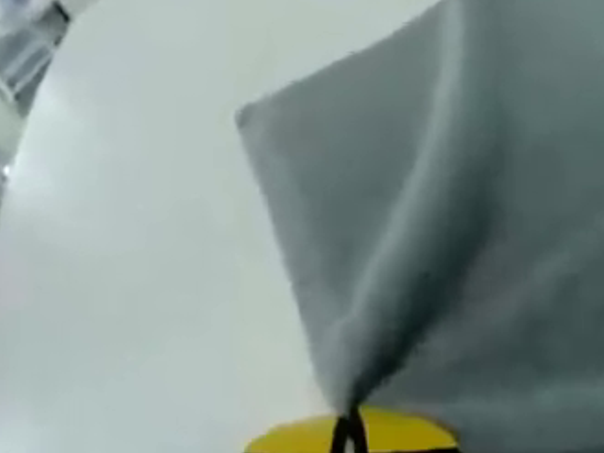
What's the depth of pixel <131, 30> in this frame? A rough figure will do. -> 46 centimeters
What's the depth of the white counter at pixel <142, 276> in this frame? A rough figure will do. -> 21 centimeters
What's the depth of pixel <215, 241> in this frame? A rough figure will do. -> 20 centimeters
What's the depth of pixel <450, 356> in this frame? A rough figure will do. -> 12 centimeters
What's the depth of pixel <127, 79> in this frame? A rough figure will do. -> 36 centimeters
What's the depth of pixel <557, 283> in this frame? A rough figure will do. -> 12 centimeters
